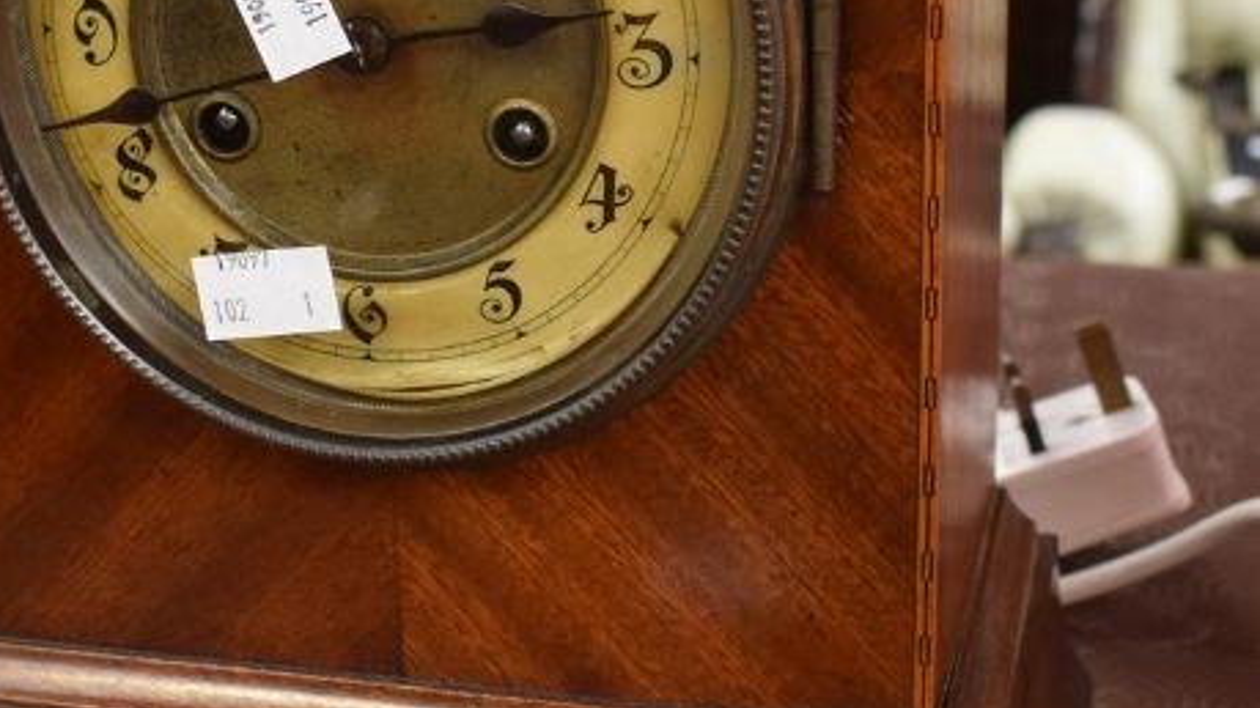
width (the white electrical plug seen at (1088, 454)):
4.5 centimetres.
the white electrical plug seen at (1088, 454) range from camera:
88.7 centimetres.
